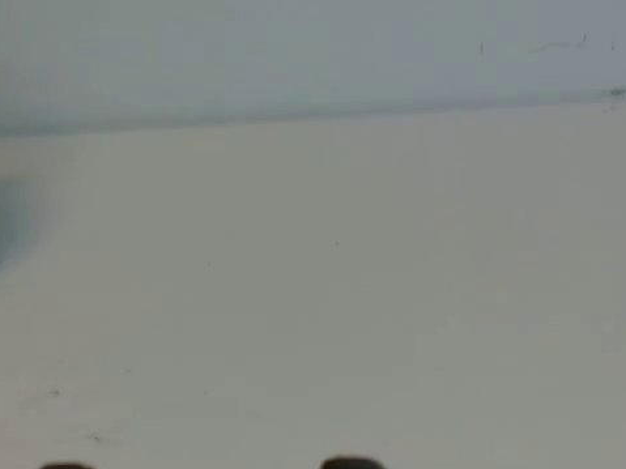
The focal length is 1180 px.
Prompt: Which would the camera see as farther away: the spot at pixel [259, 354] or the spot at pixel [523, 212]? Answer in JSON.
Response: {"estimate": "spot at pixel [523, 212]"}

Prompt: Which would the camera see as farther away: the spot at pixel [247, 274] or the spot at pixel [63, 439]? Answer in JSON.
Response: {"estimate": "spot at pixel [247, 274]"}

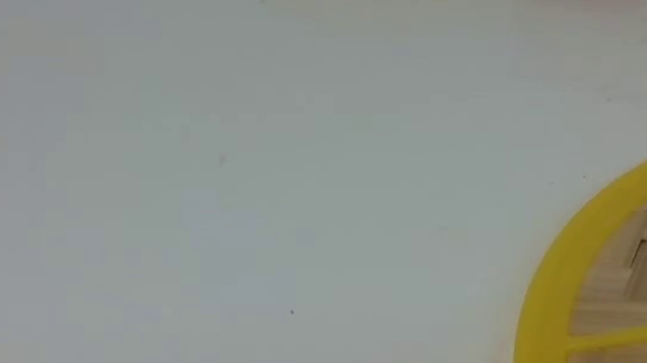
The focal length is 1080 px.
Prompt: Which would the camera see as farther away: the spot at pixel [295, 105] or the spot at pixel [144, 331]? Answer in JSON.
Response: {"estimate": "spot at pixel [295, 105]"}

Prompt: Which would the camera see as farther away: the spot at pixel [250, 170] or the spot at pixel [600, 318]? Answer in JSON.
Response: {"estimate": "spot at pixel [250, 170]"}

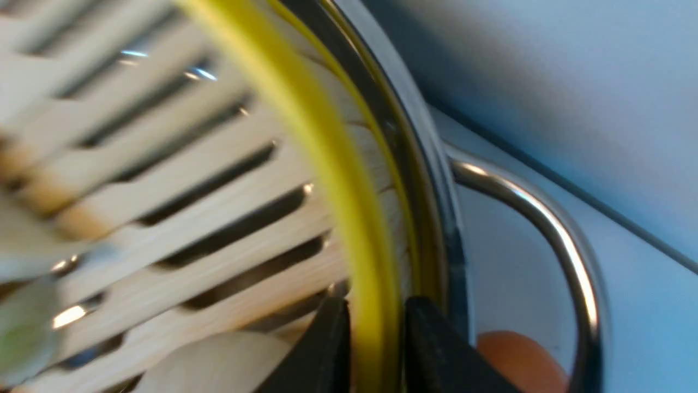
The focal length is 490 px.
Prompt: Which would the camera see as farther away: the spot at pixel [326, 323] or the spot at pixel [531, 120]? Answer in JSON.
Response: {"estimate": "spot at pixel [531, 120]"}

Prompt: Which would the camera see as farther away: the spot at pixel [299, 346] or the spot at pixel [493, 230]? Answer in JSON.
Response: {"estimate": "spot at pixel [493, 230]"}

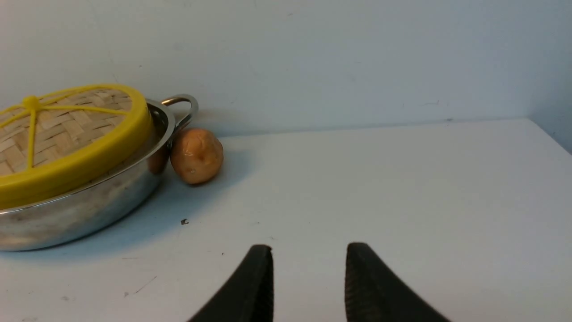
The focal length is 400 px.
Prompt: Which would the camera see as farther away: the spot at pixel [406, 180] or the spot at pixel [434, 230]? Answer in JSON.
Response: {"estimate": "spot at pixel [406, 180]"}

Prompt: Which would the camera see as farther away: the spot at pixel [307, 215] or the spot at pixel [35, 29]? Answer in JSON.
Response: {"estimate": "spot at pixel [35, 29]"}

